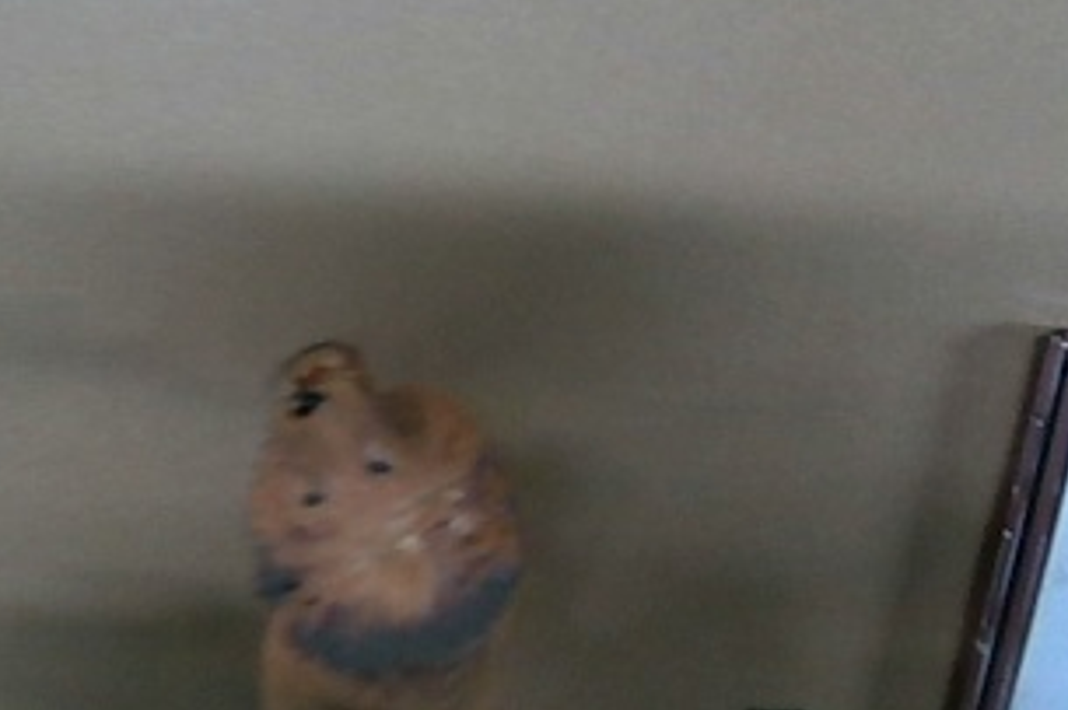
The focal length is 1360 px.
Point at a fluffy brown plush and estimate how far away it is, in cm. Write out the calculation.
Pixel: (376, 494)
Endpoints: (262, 682), (489, 664)
Size in pixels = sqrt((489 - 262)**2 + (682 - 664)**2) = 228 px
True size ~ 2.8 cm
Distance from the camera = focal length * true size / size in pixels = 1360 * 2.8 / 228 = 16.7 cm
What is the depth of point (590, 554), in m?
0.224
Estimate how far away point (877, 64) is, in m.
0.214
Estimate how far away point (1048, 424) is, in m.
0.219
